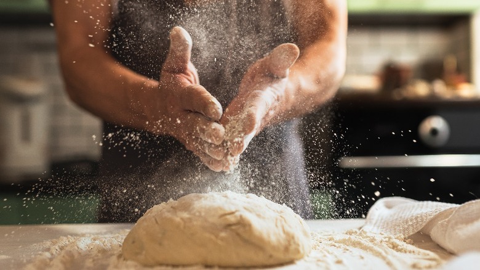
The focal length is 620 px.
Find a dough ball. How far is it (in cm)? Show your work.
Position in the image: (218, 232)
Opposite edges: (125, 238), (308, 230)
Span in pixels = √((308 − 125)² + (238 − 230)²) = 183 px
Actual span ≈ 24.0 cm
Distance = focal length × actual span / span in pixels = 620 × 24.0 / 183 = 81.3 cm
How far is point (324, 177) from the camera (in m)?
1.048
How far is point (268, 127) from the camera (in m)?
1.013
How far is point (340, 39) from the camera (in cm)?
108.0
